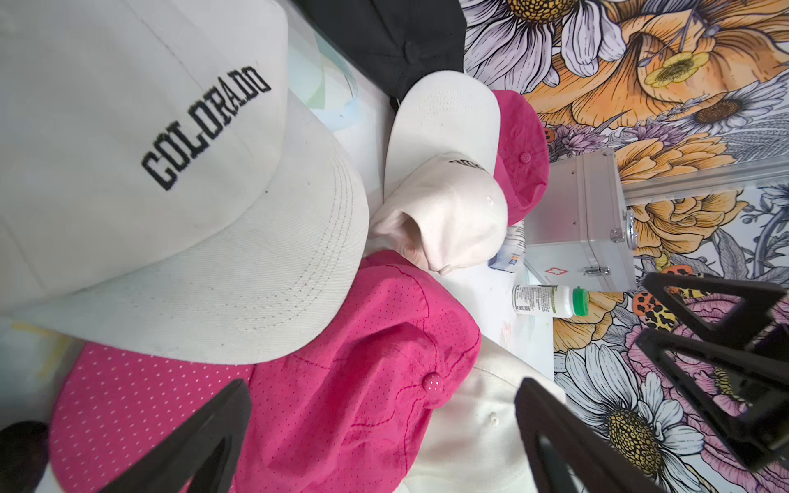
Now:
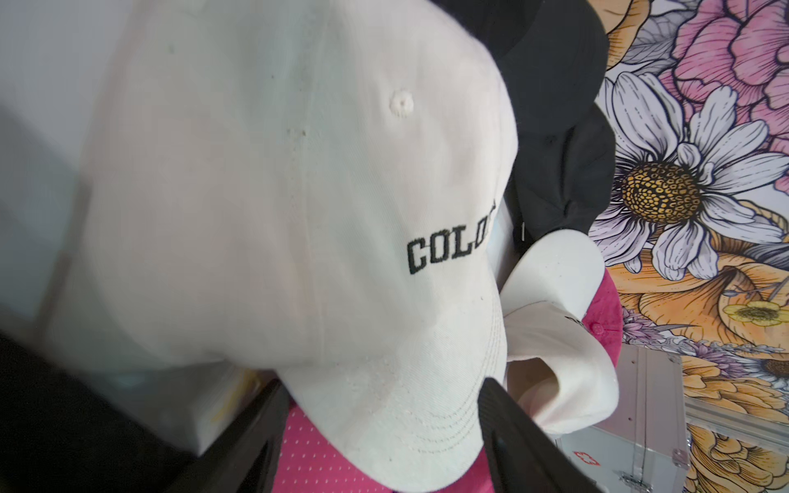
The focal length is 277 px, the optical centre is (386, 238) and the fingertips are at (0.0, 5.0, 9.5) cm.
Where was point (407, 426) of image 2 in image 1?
[227, 315]
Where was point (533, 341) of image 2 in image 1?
[403, 197]
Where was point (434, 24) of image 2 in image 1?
out of view
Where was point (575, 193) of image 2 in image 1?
[409, 30]
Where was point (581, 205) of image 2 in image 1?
[420, 42]
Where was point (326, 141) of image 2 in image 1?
out of view
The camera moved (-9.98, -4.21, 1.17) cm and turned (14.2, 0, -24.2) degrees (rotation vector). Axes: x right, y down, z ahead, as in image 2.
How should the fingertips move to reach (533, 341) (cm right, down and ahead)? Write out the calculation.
Same point in image 1: (403, 197)
Lens distortion: small
Corrected for the turn = (403, 197) rotated by (-14.2, 0, 24.2) degrees = (404, 275)
Shift in x = 404 − 533 = -129 px
Pixels from centre = 404 − 386 = 18 px
Depth = (focal length × move right − pixels from centre × move ahead) / shift = (277 × (-9.98) − 18 × 1.17) / (-129) = (-2764.46 − 21.06) / (-129) = -2785.52 / (-129) = 21.6 cm
Right of the camera ≈ 11.5 cm
Down from the camera ≈ 7.5 cm
Offset = (right, down, depth) − fingertips = (11.5, 7.5, 21.6) − (0.0, 5.0, 9.5) = (11.5, 2.5, 12.1) cm
Is that point where the fingertips would close? no
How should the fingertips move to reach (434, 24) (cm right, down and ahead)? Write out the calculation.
Same point in image 1: out of view, so can't triangulate
Depth ≈ 9.5 cm
Right of the camera ≈ 1.7 cm
Down from the camera ≈ -6.9 cm
Offset = (right, down, depth) − fingertips = (1.7, -6.9, 9.5) − (0.0, 5.0, 9.5) = (1.7, -11.9, 0.0) cm
Is that point where the fingertips would close? no
